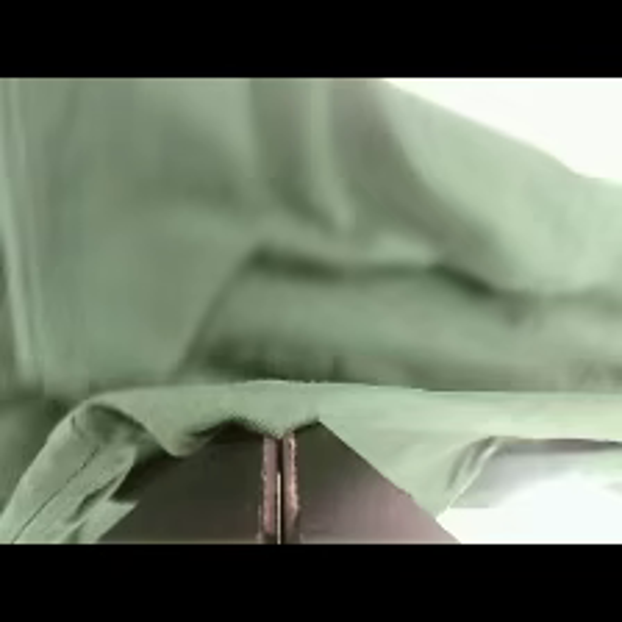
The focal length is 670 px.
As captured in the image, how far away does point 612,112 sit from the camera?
0.306m
